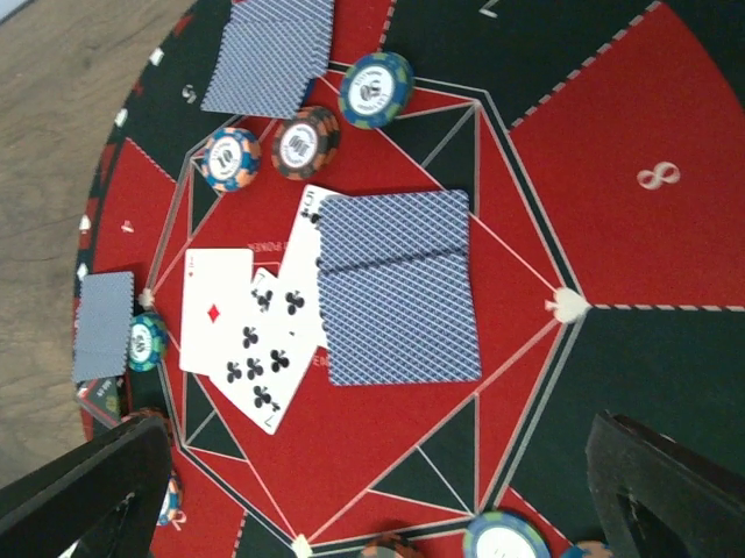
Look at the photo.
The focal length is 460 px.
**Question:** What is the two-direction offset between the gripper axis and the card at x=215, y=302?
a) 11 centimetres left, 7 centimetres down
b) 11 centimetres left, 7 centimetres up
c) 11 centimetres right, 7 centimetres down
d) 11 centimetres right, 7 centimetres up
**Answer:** a)

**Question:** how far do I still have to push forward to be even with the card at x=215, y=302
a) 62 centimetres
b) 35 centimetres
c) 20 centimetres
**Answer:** c)

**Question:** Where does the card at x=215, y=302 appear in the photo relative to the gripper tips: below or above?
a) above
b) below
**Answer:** a)

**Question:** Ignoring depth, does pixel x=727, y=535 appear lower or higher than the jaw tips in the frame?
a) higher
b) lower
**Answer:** b)

